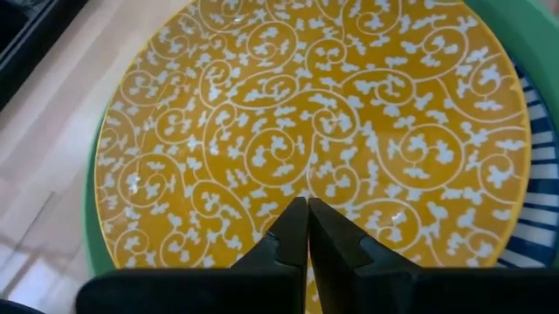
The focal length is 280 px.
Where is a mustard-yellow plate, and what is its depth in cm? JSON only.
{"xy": [305, 113], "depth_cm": 15.3}
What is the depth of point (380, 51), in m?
0.153
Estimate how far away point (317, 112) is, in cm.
15.1
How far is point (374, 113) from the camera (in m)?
0.144
